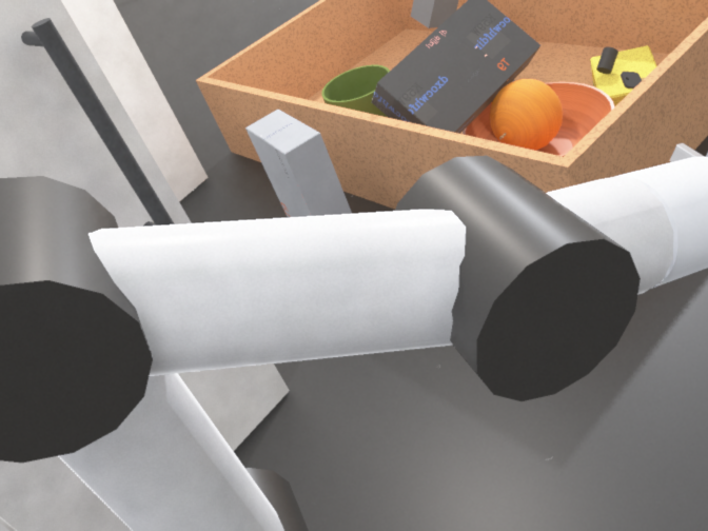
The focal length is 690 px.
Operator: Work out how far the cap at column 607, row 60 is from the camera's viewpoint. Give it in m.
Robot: about 0.784 m
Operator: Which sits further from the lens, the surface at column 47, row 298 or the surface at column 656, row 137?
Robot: the surface at column 656, row 137
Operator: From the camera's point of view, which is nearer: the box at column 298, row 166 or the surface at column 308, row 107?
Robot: the box at column 298, row 166
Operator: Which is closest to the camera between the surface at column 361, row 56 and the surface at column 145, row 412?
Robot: the surface at column 145, row 412
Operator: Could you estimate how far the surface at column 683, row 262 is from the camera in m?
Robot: about 0.296 m
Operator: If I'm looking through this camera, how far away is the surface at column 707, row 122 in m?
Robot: about 0.711 m
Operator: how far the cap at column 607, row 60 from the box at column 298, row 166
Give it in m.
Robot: about 0.393 m
